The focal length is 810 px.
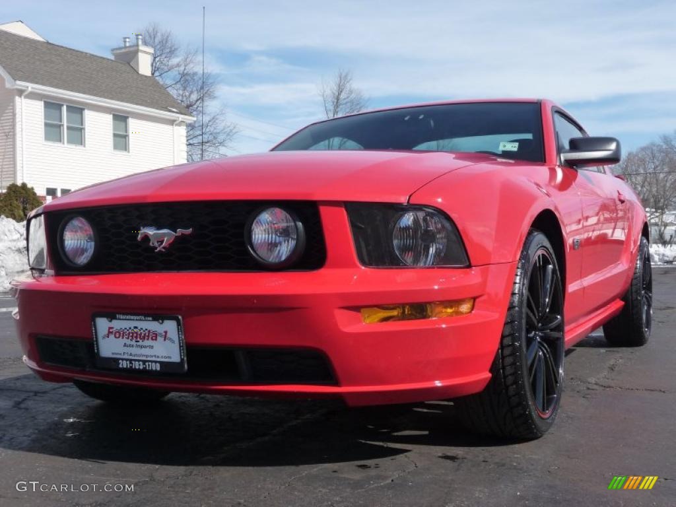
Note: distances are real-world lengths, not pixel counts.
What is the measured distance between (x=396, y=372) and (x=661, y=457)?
3.43ft

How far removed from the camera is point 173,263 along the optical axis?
2646 mm

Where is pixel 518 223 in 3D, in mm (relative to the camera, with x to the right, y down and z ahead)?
(627, -104, 2805)

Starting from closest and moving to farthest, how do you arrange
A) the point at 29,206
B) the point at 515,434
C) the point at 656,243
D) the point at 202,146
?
the point at 515,434
the point at 29,206
the point at 656,243
the point at 202,146

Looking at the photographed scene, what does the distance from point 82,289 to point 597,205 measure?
8.35ft

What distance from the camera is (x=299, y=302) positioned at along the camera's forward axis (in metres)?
2.35

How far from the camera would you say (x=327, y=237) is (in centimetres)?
246

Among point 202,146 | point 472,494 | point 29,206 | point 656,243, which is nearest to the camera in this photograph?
point 472,494

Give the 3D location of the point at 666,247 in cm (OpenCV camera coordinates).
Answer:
(757, -13, 1862)

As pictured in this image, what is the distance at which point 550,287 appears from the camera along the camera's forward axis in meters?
3.13

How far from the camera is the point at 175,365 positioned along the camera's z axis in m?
2.54

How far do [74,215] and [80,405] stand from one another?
109 cm

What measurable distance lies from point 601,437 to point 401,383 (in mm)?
1015

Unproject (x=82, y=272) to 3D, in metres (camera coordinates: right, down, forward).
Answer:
(-0.90, 0.07, 2.84)

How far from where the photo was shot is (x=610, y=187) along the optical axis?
4504mm

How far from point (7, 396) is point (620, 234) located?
10.8ft

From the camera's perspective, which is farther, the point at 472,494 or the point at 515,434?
the point at 515,434

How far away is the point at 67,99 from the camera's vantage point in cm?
2056

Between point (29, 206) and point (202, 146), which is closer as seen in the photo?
point (29, 206)

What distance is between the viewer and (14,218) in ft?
51.6

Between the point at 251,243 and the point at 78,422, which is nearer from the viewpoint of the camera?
the point at 251,243

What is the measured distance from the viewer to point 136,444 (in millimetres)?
2959

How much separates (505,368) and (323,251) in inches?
29.0
